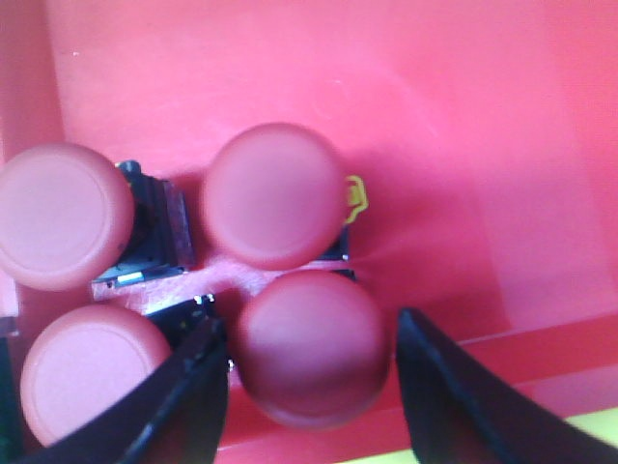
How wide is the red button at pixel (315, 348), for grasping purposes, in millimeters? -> 37 mm
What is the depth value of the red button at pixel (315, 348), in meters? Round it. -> 0.11 m
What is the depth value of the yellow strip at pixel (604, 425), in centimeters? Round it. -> 19 cm
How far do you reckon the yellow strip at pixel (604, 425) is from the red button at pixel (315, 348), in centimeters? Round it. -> 14 cm
